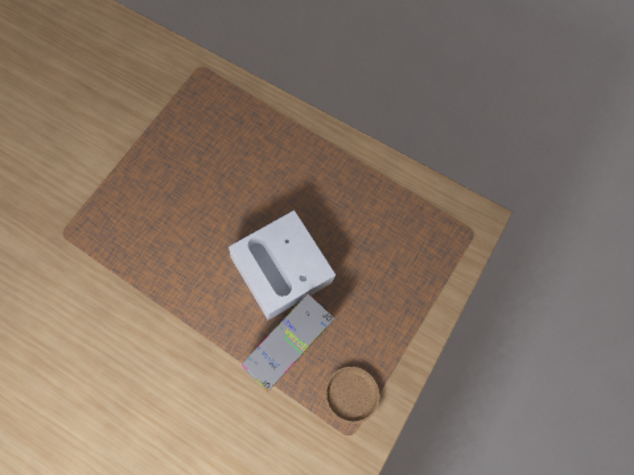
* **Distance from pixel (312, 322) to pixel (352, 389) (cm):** 12 cm
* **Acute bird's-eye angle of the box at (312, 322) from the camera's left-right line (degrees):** 48°
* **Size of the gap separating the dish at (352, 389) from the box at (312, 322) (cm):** 5 cm
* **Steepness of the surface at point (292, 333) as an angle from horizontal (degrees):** 0°
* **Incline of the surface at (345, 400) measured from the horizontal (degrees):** 0°
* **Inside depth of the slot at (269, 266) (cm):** 3 cm
